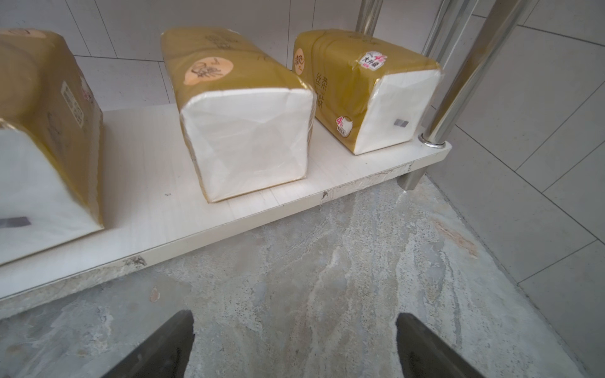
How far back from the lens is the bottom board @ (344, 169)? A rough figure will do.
Approximately 0.20 m
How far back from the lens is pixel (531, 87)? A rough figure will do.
Approximately 0.26 m
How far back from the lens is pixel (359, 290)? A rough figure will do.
Approximately 0.20 m
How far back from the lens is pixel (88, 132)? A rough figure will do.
Approximately 0.16 m
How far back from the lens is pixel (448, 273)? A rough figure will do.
Approximately 0.22 m
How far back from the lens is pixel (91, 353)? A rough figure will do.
Approximately 0.15 m
